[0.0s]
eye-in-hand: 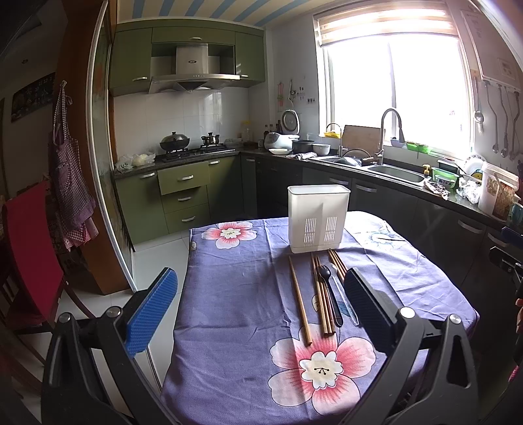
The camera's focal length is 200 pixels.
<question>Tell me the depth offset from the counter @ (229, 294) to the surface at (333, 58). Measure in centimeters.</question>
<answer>The gap is 110.2 cm.</answer>
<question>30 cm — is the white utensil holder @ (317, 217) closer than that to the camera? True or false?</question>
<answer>False</answer>
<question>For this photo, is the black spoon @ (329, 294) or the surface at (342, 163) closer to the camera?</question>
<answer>The black spoon @ (329, 294) is closer to the camera.</answer>
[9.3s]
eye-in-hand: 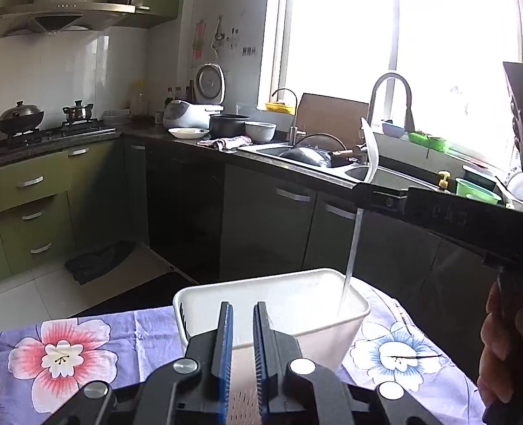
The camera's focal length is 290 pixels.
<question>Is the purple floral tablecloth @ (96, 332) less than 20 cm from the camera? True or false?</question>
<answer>False</answer>
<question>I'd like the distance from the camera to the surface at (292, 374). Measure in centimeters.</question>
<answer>Its depth is about 7.4 cm.</answer>
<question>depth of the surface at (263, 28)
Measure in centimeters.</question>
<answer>Its depth is about 145.3 cm.</answer>
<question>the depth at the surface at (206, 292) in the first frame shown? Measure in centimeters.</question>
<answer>Roughly 38.5 cm.</answer>
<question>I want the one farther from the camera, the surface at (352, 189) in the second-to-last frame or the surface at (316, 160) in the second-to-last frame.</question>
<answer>The surface at (316, 160) in the second-to-last frame is the more distant one.</answer>
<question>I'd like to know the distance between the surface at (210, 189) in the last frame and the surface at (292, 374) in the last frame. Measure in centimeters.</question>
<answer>Approximately 116.4 cm.</answer>
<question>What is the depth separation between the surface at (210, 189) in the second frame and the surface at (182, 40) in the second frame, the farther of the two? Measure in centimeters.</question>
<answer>Looks like 56.1 cm.</answer>
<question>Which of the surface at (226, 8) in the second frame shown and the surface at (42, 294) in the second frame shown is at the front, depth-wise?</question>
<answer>The surface at (42, 294) in the second frame shown is nearer the lens.</answer>
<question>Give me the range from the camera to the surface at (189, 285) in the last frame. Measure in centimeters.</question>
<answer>About 153.9 cm from the camera.</answer>
